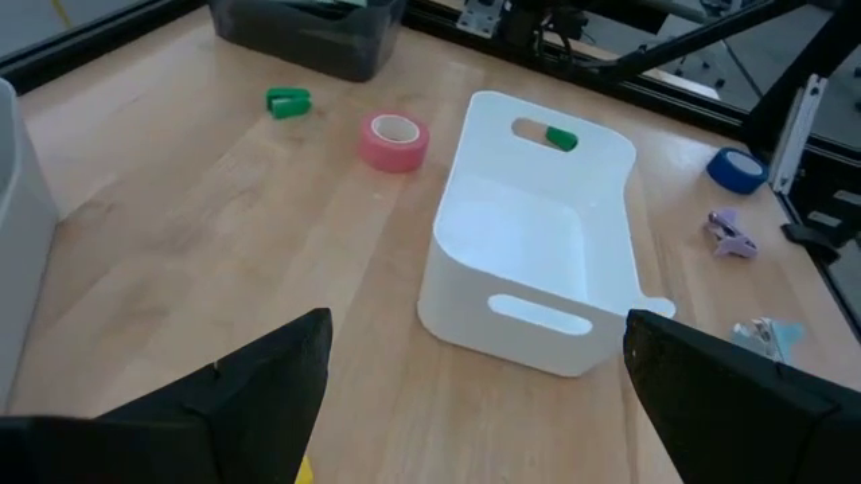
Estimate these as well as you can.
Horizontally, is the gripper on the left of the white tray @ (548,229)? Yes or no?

yes

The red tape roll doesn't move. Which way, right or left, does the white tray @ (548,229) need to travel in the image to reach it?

left

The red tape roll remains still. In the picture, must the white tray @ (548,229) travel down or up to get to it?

up

